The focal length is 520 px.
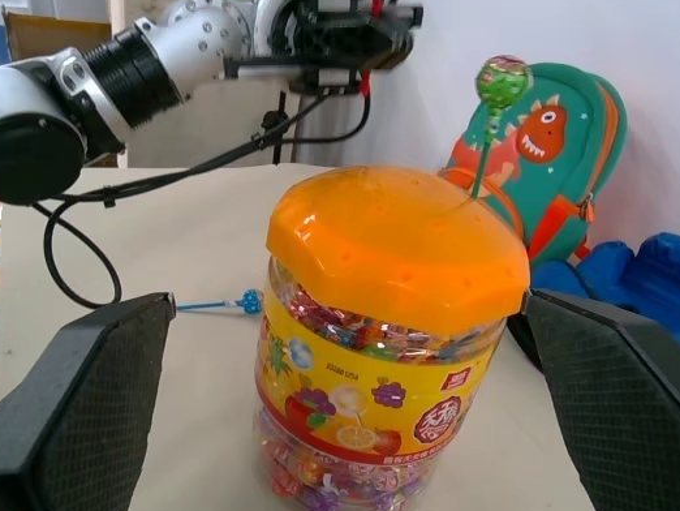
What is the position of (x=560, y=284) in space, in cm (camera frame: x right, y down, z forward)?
(23.5, 3.1, 55.1)

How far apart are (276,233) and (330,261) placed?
41mm

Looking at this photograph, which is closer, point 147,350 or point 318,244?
point 147,350

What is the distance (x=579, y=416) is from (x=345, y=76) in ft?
0.820

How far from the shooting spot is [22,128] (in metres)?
0.284

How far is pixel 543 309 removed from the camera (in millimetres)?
98

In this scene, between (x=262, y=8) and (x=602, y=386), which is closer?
(x=602, y=386)

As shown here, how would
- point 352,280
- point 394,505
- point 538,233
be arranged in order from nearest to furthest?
point 352,280
point 394,505
point 538,233

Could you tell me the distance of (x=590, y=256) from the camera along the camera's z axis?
0.666 meters

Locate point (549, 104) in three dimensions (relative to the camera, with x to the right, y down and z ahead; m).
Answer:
(0.291, -0.210, 0.727)

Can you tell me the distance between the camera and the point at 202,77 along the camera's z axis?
0.336m

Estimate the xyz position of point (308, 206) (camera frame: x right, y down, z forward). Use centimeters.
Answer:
(-1.7, -2.5, 26.8)

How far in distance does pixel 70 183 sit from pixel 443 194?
8.95 inches

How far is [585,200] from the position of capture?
66.4cm

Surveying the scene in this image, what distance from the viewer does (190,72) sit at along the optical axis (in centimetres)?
32.9

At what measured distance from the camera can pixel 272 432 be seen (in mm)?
322

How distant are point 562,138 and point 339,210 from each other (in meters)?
0.540

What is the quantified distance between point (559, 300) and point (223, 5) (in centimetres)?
31.4

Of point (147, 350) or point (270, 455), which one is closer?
point (147, 350)

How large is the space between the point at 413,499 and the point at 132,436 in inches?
12.08

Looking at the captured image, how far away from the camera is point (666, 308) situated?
0.613m

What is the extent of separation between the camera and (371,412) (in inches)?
10.46

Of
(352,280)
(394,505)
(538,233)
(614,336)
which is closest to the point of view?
(614,336)
